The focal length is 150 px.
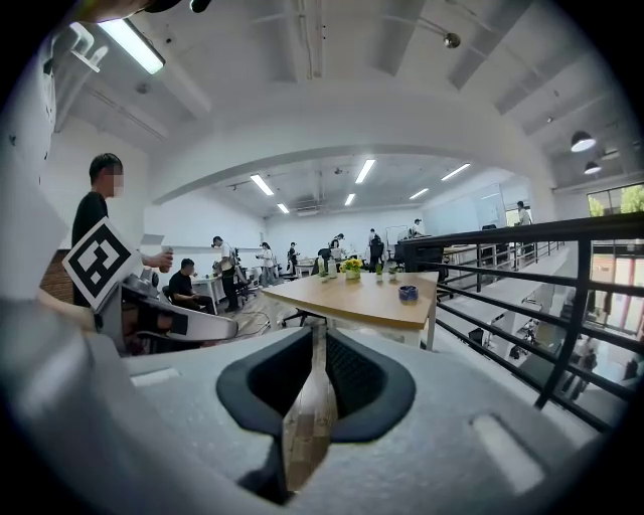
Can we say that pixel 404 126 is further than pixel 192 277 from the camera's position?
No

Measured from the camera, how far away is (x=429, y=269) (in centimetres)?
168.2

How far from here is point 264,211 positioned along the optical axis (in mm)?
5345

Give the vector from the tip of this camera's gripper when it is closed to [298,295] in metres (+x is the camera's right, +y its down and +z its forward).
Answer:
(-0.141, 0.206, 0.850)

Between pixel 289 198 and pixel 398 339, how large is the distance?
5301 mm

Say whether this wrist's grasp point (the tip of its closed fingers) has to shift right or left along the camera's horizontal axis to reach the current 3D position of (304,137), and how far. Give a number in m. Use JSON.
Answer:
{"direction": "left", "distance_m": 0.186}

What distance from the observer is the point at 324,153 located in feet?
5.28

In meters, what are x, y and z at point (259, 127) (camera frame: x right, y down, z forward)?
(-0.762, -1.569, 1.466)

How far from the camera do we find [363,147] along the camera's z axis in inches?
60.61

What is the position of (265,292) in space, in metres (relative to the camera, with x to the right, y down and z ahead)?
(-0.458, 0.303, 1.182)

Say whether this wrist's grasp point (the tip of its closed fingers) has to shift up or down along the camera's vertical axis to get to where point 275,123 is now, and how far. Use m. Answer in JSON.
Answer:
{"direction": "up", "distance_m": 1.650}

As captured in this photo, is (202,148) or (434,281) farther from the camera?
(202,148)

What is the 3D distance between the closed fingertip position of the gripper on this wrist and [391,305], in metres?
0.60

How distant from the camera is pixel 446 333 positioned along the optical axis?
1141mm

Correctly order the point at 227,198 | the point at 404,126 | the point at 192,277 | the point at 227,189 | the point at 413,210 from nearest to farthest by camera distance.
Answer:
the point at 404,126 → the point at 192,277 → the point at 227,189 → the point at 227,198 → the point at 413,210

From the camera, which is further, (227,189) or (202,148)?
(227,189)

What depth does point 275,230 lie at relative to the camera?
5.45 metres

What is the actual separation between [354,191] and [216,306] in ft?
18.20

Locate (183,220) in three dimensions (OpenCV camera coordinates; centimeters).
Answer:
(-288.9, -72.0, 251.7)

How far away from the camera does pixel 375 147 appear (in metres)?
1.54

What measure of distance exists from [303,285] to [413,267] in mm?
1175

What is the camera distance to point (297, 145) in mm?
1491

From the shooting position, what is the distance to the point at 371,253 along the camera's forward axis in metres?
3.65

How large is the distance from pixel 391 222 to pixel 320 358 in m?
5.32

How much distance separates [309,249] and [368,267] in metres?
2.40

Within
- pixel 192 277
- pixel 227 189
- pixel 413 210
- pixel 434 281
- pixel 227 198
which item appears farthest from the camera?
pixel 413 210

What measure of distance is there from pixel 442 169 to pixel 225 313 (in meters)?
7.16
